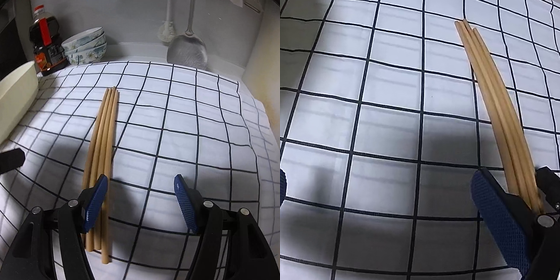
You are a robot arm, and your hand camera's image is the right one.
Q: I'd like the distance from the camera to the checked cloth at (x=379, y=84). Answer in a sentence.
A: The distance from the camera to the checked cloth at (x=379, y=84) is 18.3 cm.
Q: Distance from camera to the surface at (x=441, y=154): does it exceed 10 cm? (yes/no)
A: yes
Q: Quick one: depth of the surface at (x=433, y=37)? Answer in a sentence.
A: The distance between the lens and the surface at (x=433, y=37) is 21.6 cm.
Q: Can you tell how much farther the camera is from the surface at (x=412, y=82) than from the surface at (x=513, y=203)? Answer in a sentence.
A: The surface at (x=412, y=82) is more remote from the camera than the surface at (x=513, y=203) by 10.1 cm.
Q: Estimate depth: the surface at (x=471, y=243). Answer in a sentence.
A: The surface at (x=471, y=243) lies at roughly 16.0 cm from the camera.
